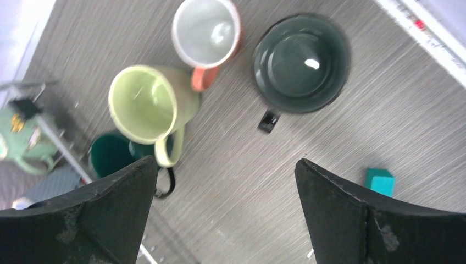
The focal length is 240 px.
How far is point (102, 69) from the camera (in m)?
0.372
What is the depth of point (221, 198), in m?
0.383
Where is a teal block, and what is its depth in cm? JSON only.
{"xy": [379, 178], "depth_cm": 29.1}
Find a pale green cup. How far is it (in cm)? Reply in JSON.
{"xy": [154, 102], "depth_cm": 35.5}
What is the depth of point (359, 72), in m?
0.287
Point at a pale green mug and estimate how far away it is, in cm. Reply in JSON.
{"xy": [26, 145], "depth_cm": 33.8}
